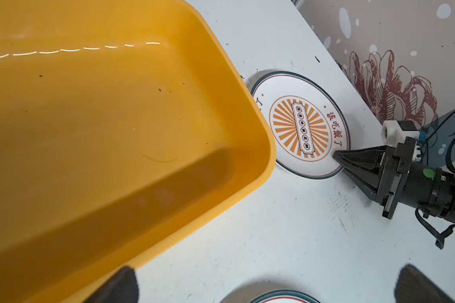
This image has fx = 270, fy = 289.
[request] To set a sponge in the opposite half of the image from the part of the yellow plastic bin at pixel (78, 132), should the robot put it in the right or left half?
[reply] Right
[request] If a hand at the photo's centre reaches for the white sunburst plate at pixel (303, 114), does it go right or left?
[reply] Right
